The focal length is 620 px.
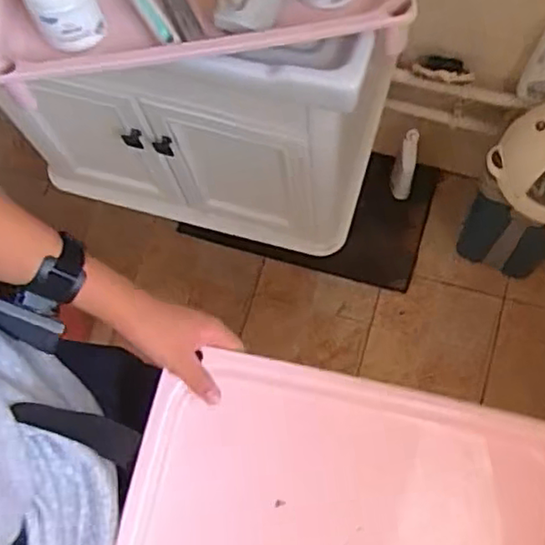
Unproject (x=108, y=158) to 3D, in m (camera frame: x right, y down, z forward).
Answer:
(-0.259, -0.177, 1.051)

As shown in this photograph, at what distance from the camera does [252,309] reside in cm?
156.3

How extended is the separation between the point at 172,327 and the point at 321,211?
575mm

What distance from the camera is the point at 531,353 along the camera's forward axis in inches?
56.84

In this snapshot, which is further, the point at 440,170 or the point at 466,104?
the point at 440,170

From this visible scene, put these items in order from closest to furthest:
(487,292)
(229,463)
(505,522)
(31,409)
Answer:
1. (31,409)
2. (505,522)
3. (229,463)
4. (487,292)

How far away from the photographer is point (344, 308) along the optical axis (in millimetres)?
1491

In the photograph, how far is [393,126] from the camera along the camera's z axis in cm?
140.0

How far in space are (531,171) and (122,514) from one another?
0.912 metres

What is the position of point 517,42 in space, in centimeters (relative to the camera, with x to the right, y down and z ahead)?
(45.4, -41.8, 114.7)

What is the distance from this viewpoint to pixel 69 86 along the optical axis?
2.879 ft

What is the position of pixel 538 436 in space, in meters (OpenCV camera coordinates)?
(0.269, 0.166, 0.586)

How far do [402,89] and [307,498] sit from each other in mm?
894

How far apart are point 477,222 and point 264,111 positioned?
835mm

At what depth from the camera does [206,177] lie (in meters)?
1.058

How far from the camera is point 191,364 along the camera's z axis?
57.3 cm

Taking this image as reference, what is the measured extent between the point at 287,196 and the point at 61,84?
382mm

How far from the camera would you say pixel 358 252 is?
61.47 inches

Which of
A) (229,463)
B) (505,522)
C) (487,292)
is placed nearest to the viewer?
(505,522)

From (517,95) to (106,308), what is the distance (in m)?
0.975

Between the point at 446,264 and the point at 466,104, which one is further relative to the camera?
the point at 446,264

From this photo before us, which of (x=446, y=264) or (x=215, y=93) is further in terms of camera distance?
(x=446, y=264)

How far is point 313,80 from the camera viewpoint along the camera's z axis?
681 millimetres
